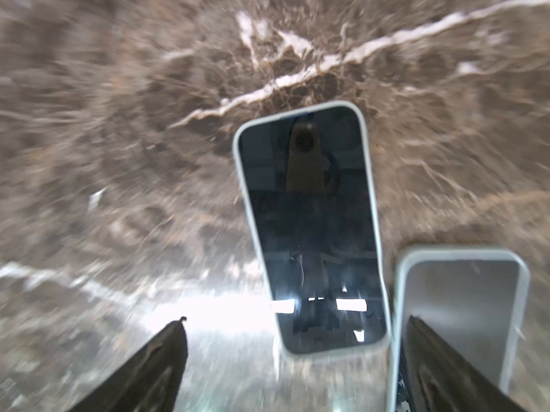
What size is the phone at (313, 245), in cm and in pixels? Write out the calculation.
Real span ≈ 14.8 cm
Edge pixels: (295, 110), (328, 353)
Span in the image = √((328 - 295)² + (353 - 110)²) = 245 px
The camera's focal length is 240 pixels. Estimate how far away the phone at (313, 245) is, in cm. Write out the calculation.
Depth = focal length · real span / span in the image = 240 · 14.8 / 245 = 14.5 cm
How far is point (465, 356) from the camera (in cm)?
15.7
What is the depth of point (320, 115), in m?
0.130
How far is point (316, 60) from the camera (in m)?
0.135
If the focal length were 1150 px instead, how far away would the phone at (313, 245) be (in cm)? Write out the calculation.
Depth = focal length · real span / span in the image = 1150 · 14.8 / 245 = 69.5 cm
